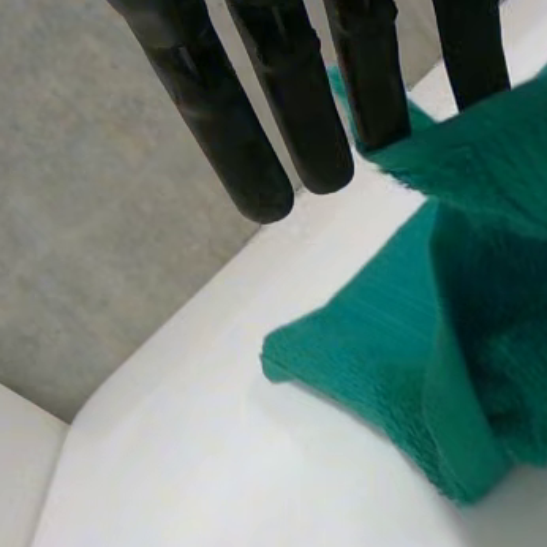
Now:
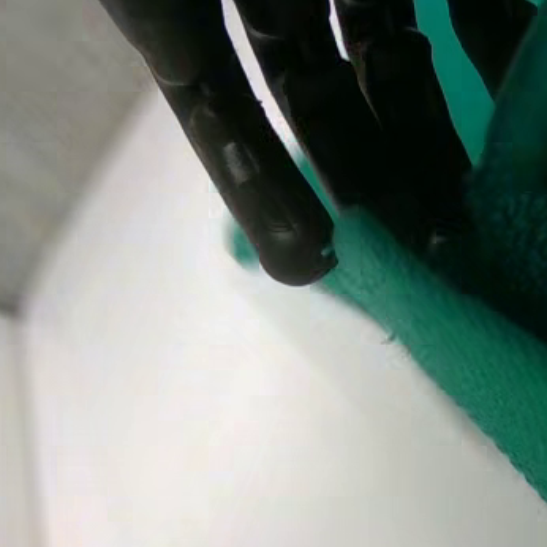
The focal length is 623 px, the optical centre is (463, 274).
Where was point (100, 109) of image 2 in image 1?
[200, 250]
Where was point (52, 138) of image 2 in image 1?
[152, 268]
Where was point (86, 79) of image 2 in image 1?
[195, 223]
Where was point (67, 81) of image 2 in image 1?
[179, 222]
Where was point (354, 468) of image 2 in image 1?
out of view
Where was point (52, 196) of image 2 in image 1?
[136, 318]
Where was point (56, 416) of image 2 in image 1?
out of view
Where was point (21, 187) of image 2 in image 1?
[112, 305]
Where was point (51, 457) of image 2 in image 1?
out of view
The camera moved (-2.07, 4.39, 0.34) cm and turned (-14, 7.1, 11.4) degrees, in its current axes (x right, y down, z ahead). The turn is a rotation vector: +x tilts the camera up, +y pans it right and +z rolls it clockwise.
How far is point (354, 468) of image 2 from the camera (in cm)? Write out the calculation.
In image 1: out of view, so can't triangulate
Estimated depth ≈ 23.5 cm
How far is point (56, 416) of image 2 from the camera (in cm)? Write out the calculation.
In image 1: out of view, so can't triangulate
Estimated depth ≈ 42.2 cm
